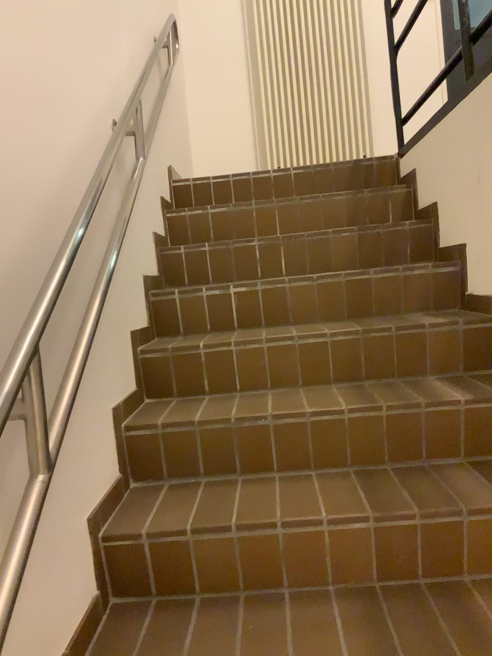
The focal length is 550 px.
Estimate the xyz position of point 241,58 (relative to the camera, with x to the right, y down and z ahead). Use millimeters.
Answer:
(-29, -1906, 3977)

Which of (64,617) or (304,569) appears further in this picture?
(304,569)

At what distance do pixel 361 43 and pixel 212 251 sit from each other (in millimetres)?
2307

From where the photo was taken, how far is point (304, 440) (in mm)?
1531

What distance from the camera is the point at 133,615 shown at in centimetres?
125

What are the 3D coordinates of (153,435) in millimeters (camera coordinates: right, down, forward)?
(-261, 328, 1562)

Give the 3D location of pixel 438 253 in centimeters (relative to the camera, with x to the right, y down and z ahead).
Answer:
(77, -27, 216)

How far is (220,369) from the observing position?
1.82 m

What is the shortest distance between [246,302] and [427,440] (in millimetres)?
863

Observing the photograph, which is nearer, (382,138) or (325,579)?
(325,579)

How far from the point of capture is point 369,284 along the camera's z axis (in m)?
2.05

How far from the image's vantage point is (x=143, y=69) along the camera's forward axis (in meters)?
2.41

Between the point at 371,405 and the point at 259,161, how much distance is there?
284 centimetres

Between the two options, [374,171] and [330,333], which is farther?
[374,171]

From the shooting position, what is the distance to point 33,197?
110 centimetres

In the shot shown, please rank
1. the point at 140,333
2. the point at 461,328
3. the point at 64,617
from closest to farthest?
1. the point at 64,617
2. the point at 461,328
3. the point at 140,333

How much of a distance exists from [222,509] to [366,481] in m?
0.38

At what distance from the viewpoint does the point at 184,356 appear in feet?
6.02

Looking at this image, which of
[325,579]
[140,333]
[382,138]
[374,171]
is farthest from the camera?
[382,138]

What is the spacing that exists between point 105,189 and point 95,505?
2.93 feet

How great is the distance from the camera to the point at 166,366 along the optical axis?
1.82m

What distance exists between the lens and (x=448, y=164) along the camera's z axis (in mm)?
2016

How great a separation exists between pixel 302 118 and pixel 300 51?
1.49 ft
